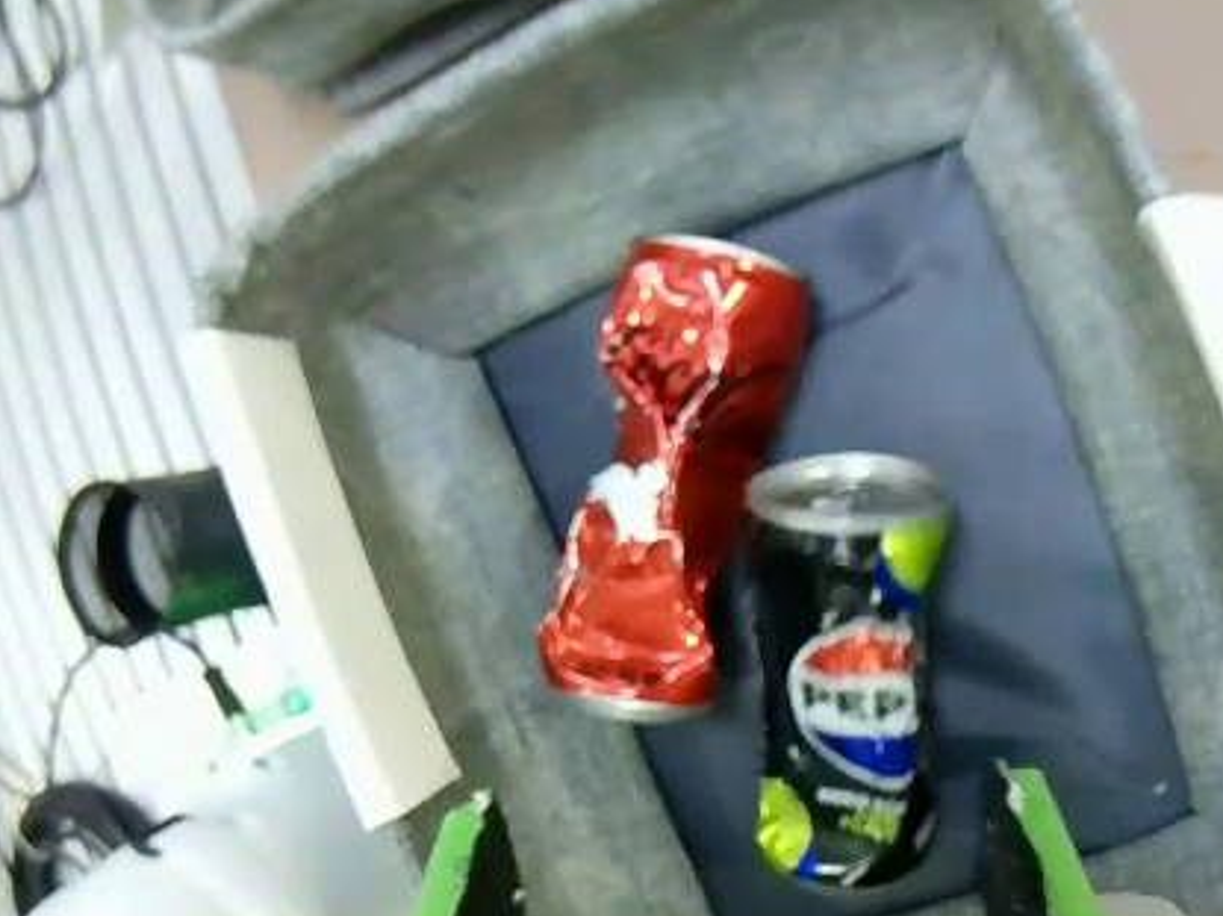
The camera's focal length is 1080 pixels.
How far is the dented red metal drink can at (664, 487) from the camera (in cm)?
28.7
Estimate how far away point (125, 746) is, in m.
0.61
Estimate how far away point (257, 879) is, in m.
0.39
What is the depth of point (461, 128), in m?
0.24
